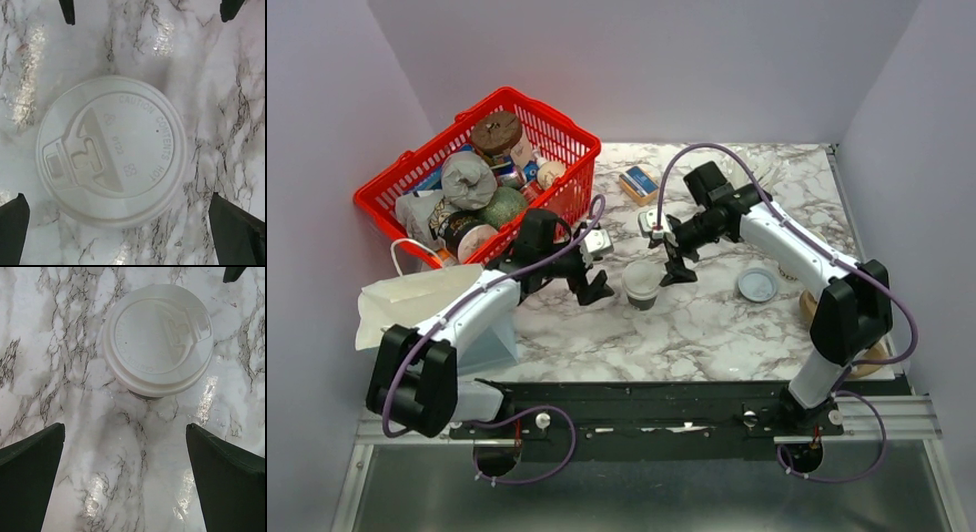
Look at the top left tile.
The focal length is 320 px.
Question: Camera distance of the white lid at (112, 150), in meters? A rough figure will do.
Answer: It's roughly 0.18 m from the lens.

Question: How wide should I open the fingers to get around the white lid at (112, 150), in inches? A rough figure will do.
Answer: 3 in or so.

